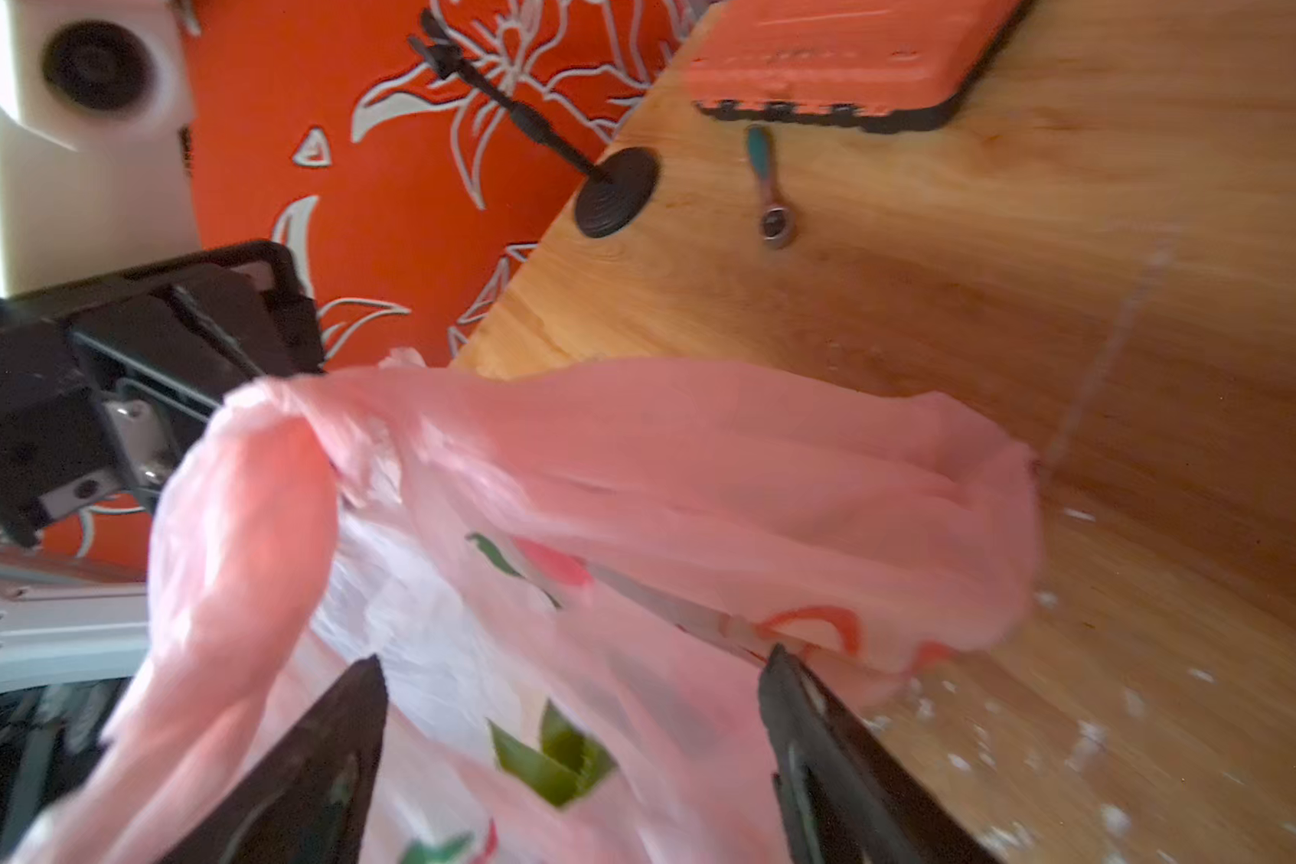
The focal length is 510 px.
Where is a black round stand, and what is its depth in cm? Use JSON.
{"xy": [615, 196], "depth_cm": 60.3}
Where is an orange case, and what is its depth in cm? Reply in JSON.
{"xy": [855, 33], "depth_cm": 41.4}
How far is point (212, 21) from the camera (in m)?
0.48
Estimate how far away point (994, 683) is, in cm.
25.0
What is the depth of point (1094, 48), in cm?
34.9
